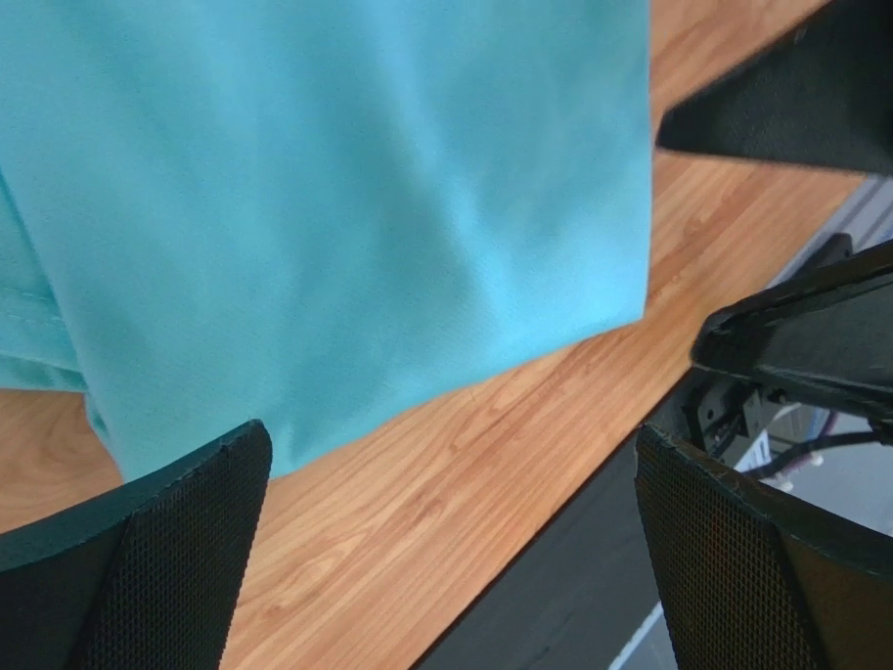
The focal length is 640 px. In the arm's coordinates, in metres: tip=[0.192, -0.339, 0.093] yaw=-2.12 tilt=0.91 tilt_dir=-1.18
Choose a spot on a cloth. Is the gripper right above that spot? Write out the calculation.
Cloth: at (212, 211)
Spot straight below the gripper: (307, 379)
Error right in the image ≈ -0.027 m
Error up in the image ≈ 0.054 m
Image right, in the arm's axes = (cos(yaw), sin(yaw)) = (cos(-2.12), sin(-2.12)) = (-0.522, -0.853)
Image up, in the arm's axes = (-sin(yaw), cos(yaw)) = (0.853, -0.522)
Move = error right × image right + error up × image up = -0.027 × (-0.522, -0.853) + 0.054 × (0.853, -0.522) = (0.060, -0.005) m
Target = tip + move = (0.192, -0.339) + (0.060, -0.005) = (0.252, -0.344) m
Distance to move = √(0.060² + (-0.005)²) = 0.060 m
Lined up (within 0.02 m)? 0.060 ≥ 0.02, so no
